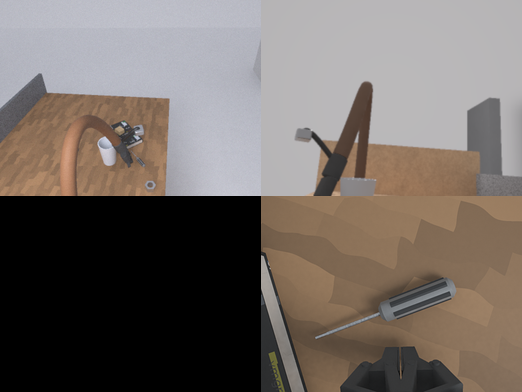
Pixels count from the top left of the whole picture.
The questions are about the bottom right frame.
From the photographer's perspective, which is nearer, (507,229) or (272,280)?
(507,229)

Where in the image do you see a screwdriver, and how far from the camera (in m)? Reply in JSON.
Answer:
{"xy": [408, 302], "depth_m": 0.173}

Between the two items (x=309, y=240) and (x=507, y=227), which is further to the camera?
(x=309, y=240)

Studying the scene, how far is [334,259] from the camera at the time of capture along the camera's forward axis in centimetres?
20.0

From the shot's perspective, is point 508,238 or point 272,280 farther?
point 272,280

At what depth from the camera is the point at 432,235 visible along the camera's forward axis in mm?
189

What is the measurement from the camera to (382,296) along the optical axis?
193mm

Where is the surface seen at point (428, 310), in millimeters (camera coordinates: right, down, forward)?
(29, 13, 187)

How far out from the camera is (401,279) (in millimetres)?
191

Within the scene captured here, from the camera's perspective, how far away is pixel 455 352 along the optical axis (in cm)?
18.2

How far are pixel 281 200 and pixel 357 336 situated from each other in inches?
5.28

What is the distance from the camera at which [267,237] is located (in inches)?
8.28

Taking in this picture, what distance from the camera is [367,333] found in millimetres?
193

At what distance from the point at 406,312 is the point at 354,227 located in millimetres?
82

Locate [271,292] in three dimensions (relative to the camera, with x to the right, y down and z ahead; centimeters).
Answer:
(-9.9, -0.1, 20.1)

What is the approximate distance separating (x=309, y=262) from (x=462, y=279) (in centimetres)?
12.5

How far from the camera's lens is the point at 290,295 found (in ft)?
0.670

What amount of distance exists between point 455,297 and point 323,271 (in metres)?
0.108
